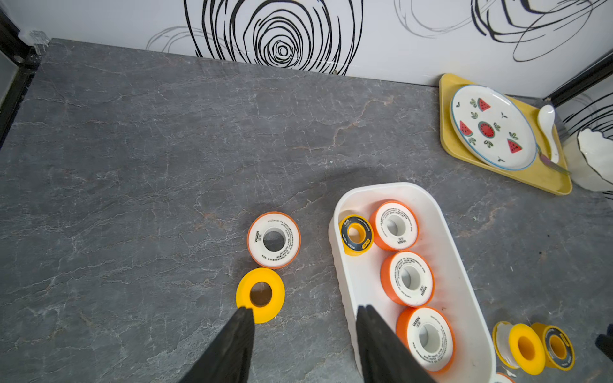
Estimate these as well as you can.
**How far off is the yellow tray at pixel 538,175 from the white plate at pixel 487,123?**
14.6 cm

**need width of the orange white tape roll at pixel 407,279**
7.6 cm

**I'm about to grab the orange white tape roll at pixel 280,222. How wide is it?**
7.0 cm

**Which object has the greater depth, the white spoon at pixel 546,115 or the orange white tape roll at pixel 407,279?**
the white spoon

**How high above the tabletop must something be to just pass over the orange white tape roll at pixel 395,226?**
2.7 cm

